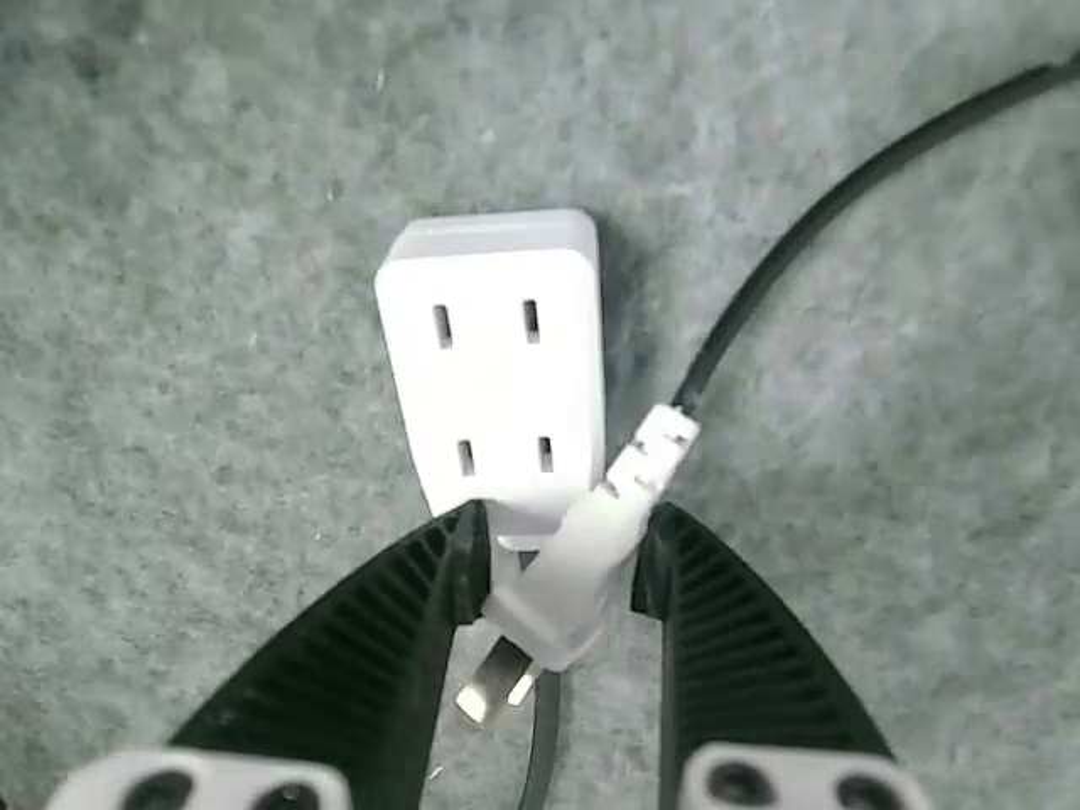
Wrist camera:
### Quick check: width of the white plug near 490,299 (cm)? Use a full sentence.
The white plug near 490,299 is approximately 2.8 cm in width.

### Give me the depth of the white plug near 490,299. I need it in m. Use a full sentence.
In this image, the depth of the white plug near 490,299 is roughly 0.097 m.

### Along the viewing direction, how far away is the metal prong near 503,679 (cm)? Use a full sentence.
The depth of the metal prong near 503,679 is 12.4 cm.

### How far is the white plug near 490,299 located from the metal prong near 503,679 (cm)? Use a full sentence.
The distance of the white plug near 490,299 from the metal prong near 503,679 is about 6.4 cm.

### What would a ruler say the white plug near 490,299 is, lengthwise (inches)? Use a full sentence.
Measured end to end, the white plug near 490,299 is approximately 2.0 in.

